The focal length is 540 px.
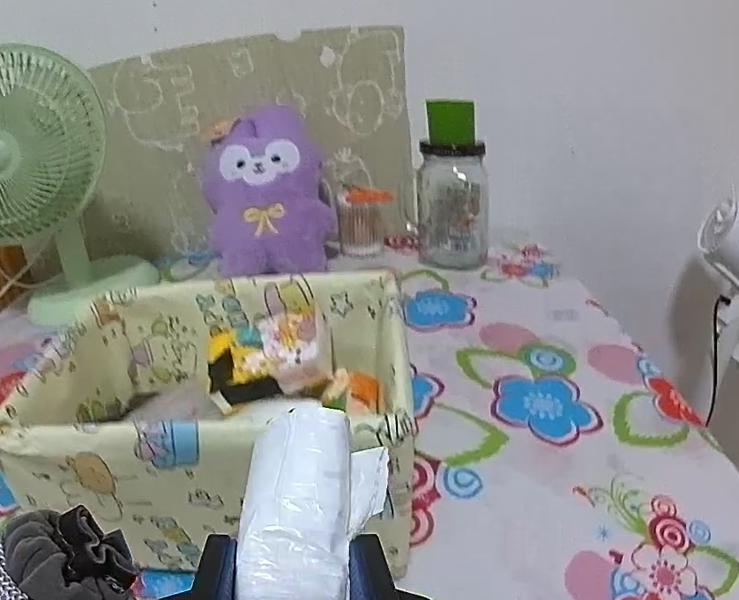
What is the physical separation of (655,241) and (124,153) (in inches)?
30.21

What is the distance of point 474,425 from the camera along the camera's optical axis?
1.137 ft

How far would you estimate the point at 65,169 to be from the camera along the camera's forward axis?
0.457 m

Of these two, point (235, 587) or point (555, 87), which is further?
point (555, 87)

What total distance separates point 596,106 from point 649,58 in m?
0.123

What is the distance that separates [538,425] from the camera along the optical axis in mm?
345

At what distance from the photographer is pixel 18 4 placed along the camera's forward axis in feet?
1.768

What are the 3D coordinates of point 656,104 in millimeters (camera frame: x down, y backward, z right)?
(-302, -677, 418)

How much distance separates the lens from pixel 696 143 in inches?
27.56

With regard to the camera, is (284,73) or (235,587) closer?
(235,587)

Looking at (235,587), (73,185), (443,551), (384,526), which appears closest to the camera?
(235,587)

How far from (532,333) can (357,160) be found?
34.3cm

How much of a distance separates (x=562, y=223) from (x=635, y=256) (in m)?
0.140

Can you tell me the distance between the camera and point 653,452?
1.029ft

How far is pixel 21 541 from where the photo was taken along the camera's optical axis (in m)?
0.090

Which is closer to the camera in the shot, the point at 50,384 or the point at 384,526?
the point at 384,526

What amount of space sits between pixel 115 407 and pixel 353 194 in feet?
1.242

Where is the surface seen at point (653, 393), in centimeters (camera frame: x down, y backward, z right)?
(6.0, -37.6, 22.2)

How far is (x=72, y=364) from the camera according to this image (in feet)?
0.910

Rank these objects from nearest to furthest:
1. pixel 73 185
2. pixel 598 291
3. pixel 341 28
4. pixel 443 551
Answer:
pixel 443 551 → pixel 73 185 → pixel 341 28 → pixel 598 291

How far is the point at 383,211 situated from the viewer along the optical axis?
24.80 inches

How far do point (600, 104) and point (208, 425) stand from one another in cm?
69.9

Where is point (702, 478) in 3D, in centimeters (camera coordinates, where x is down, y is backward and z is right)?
(9.9, -28.8, 21.8)
